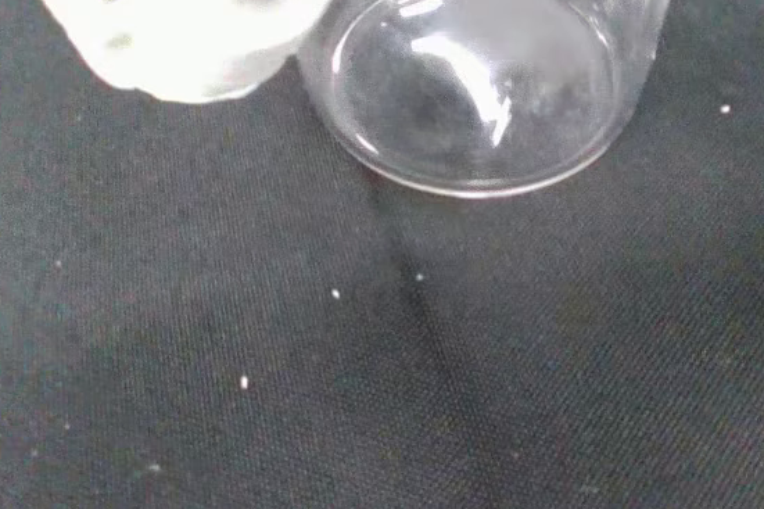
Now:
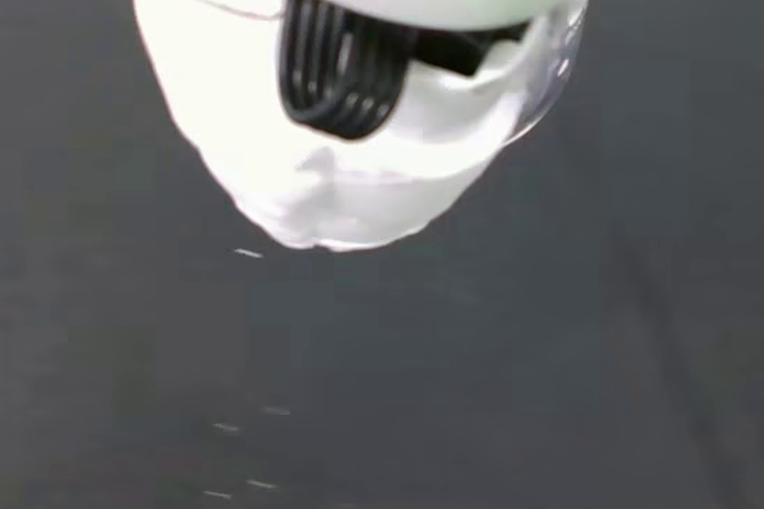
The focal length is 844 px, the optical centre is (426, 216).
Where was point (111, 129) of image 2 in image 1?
out of view
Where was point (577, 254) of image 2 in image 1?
out of view
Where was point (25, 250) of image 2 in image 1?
out of view
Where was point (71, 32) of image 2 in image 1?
out of view
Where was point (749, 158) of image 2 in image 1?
out of view
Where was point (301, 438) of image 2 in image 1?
out of view
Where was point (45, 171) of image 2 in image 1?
out of view
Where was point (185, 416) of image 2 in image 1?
out of view
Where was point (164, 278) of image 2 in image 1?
out of view
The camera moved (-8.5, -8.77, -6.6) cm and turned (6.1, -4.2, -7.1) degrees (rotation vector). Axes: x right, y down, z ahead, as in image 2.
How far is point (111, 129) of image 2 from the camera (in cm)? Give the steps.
Same point in image 1: out of view, so can't triangulate
Estimated depth: about 34.7 cm
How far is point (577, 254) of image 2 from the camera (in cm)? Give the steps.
Same point in image 1: out of view, so can't triangulate
Estimated depth: about 29.9 cm
